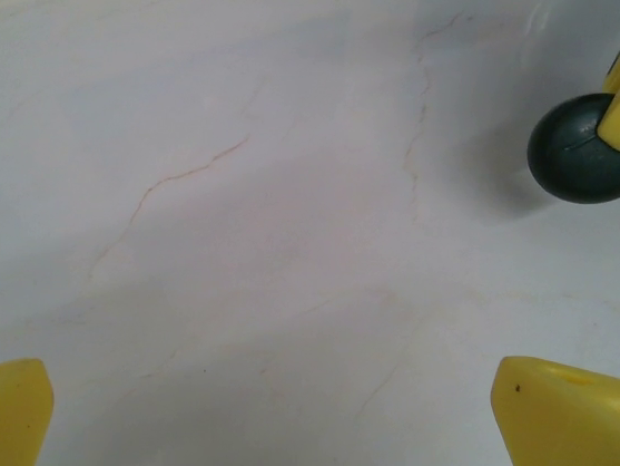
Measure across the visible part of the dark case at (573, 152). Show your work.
True size: about 4.7 cm
Edge pixels: (567, 100), (579, 203)
Apparent size = sqrt((579 - 567)^2 + (203 - 100)^2) = 104 px
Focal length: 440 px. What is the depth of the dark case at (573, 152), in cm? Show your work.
Distance from the camera = focal length * true size / apparent size = 440 * 4.7 / 104 = 19.9 cm
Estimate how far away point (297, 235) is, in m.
0.24
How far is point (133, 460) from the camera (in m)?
0.18
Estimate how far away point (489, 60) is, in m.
0.33
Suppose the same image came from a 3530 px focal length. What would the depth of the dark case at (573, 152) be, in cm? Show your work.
Distance from the camera = focal length * true size / apparent size = 3530 * 4.7 / 104 = 159.5 cm
